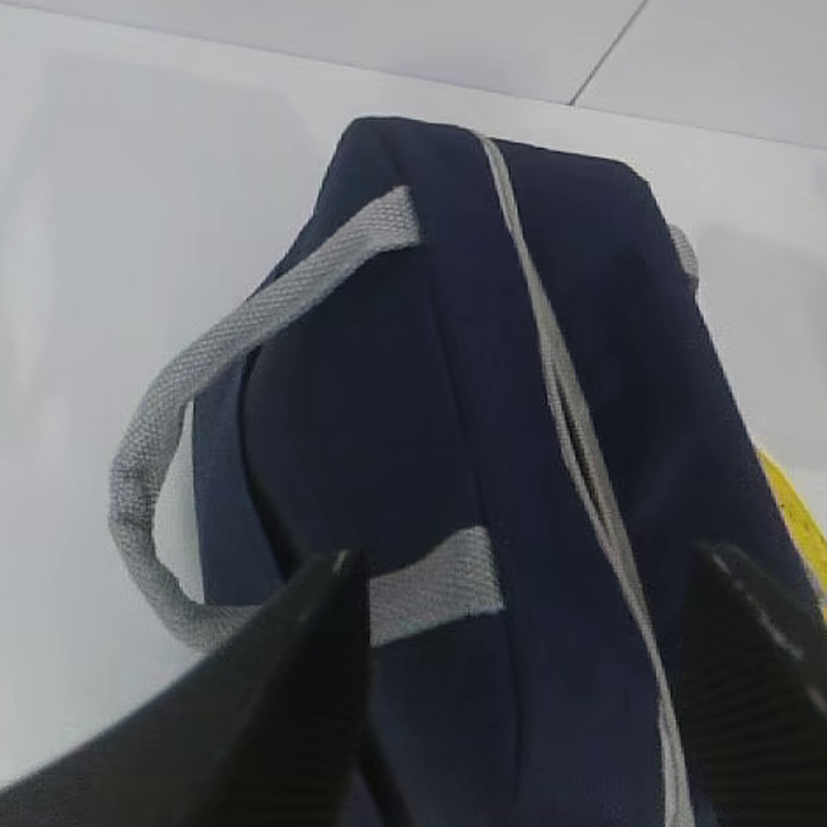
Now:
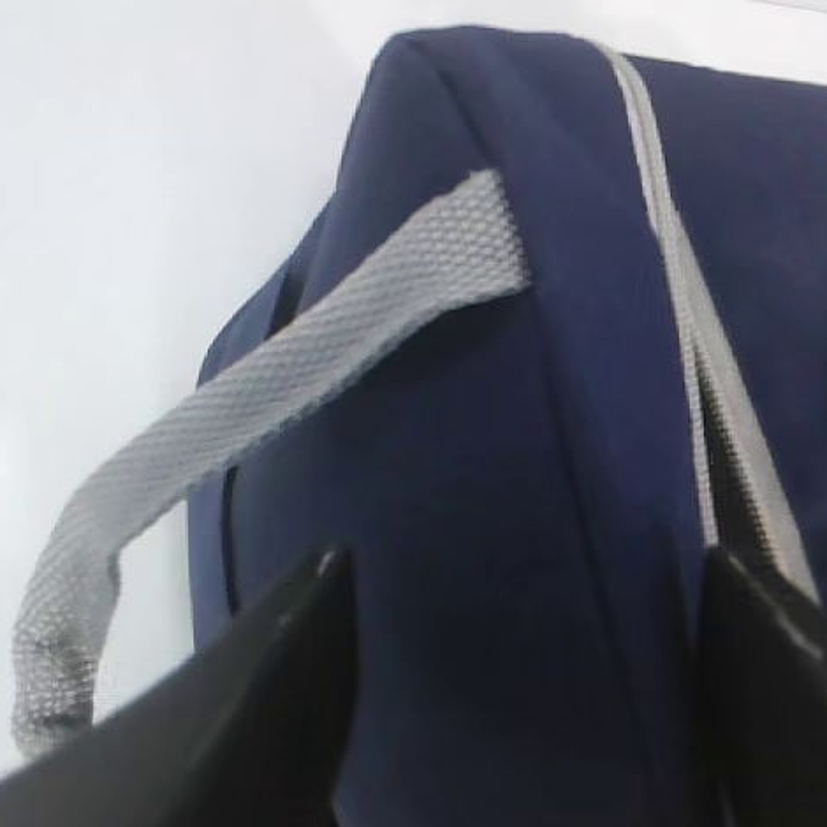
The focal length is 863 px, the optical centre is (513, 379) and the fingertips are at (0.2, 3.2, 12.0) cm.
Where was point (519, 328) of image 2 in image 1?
[418, 264]
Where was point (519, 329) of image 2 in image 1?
[418, 265]
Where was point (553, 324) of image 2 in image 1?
[438, 263]
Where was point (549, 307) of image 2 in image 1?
[436, 255]
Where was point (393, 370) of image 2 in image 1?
[349, 288]
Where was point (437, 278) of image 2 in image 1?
[373, 237]
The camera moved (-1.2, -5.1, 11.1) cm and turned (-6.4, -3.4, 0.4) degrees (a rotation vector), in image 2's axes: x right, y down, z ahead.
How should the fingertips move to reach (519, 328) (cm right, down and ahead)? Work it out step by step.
In image 1: (418, 264)
Lens distortion: small
Corrected for the turn = (418, 264) rotated by (6.4, 3.4, -0.4) degrees = (467, 165)
Shift in y = 165 - 328 = -163 px
Pixels from centre = 165 - 379 = -214 px
Depth = (focal length × move down - pixels from centre × move ahead) / shift = (863 × (-5.1) - (-214) × 11.1) / (-163) = (-4401.3 - (-2375.4)) / (-163) = -2025.9 / (-163) = 12.4 cm
Right of the camera = (x - centre x) × depth / focal length = (519 - 513) × 12.4 / 863 = 0.1 cm
Down from the camera = (y - centre y) × depth / focal length = (328 - 379) × 12.4 / 863 = -0.7 cm
From the fingertips = (right, down, depth) - fingertips = (0.1, -0.7, 12.4) - (0.2, 3.2, 12.0) = (-0.1, -3.9, 0.4) cm
Between the fingers? no
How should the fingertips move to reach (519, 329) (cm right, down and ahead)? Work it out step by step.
In image 1: (418, 265)
Lens distortion: small
Corrected for the turn = (418, 265) rotated by (6.4, 3.4, -0.4) degrees = (467, 166)
Shift in y = 166 - 329 = -163 px
Pixels from centre = 166 - 379 = -213 px
Depth = (focal length × move down - pixels from centre × move ahead) / shift = (863 × (-5.1) - (-213) × 11.1) / (-163) = (-4401.3 - (-2364.3)) / (-163) = -2037 / (-163) = 12.5 cm
Right of the camera = (x - centre x) × depth / focal length = (519 - 513) × 12.5 / 863 = 0.1 cm
Down from the camera = (y - centre y) × depth / focal length = (329 - 379) × 12.5 / 863 = -0.7 cm
From the fingertips = (right, down, depth) - fingertips = (0.1, -0.7, 12.5) - (0.2, 3.2, 12.0) = (-0.1, -3.9, 0.5) cm
Between the fingers? no
